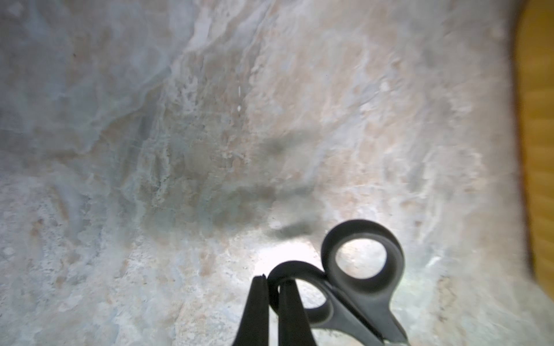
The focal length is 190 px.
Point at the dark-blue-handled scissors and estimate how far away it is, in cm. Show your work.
Location: (355, 311)
Edge pixels: (334, 227), (338, 330)
Size in pixels = √((338 - 334)² + (330 - 227)²) = 103 px
Physical size ≈ 4.9 cm
Distance = focal length × physical size / size in pixels = 190 × 4.9 / 103 = 9.0 cm
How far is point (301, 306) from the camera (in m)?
0.073
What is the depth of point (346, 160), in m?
0.121
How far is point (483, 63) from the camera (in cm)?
11.6
